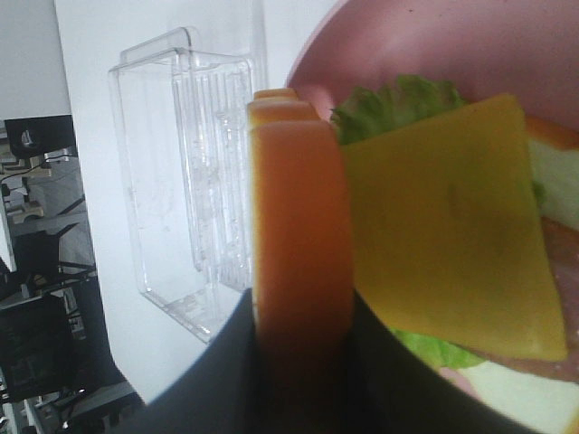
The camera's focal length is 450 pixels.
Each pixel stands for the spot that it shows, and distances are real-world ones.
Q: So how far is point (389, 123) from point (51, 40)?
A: 62.9cm
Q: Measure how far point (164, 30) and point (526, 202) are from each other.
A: 33.1cm
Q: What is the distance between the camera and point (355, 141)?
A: 19.2cm
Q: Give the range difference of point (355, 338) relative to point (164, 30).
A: -29.1cm
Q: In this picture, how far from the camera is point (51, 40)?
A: 64.3cm
